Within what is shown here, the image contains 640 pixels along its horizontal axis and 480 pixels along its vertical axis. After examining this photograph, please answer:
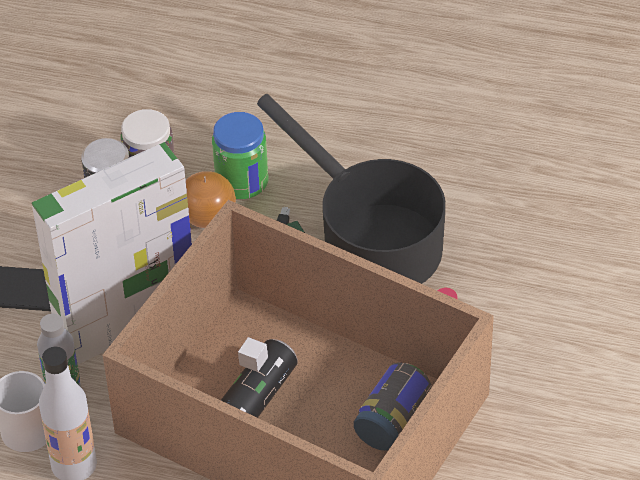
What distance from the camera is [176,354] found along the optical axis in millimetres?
3066

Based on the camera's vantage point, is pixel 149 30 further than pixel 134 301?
Yes

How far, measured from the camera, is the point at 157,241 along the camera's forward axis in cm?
300.8

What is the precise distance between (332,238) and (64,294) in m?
0.388

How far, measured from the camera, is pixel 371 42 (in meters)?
3.480

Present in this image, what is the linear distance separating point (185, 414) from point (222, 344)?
9.48 inches

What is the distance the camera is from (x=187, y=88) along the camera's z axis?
3426 mm

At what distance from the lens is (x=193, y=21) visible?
351.8cm

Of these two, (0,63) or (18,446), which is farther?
(0,63)

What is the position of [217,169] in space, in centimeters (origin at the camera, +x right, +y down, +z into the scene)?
(-14.6, -10.0, 324.9)

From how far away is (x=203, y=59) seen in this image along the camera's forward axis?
3.465 m

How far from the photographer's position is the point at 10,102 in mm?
3415

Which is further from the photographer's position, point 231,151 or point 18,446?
point 231,151

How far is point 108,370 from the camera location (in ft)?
9.544

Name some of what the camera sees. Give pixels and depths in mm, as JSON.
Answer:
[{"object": "box", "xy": [112, 244], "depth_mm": 2961}, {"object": "pot", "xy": [376, 206], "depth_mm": 3260}]

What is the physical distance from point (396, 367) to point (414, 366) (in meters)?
0.024

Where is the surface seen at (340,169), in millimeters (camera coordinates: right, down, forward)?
(29, -98, 3185)

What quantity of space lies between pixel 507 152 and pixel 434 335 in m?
0.437
